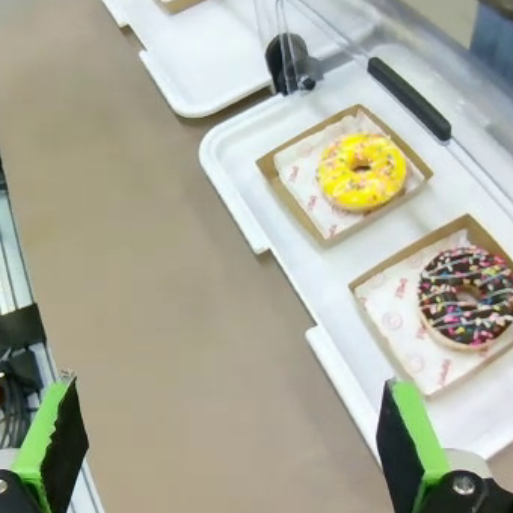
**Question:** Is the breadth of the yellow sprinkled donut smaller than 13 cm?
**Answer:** Yes

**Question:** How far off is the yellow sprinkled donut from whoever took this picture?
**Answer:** Approx. 54.8 cm

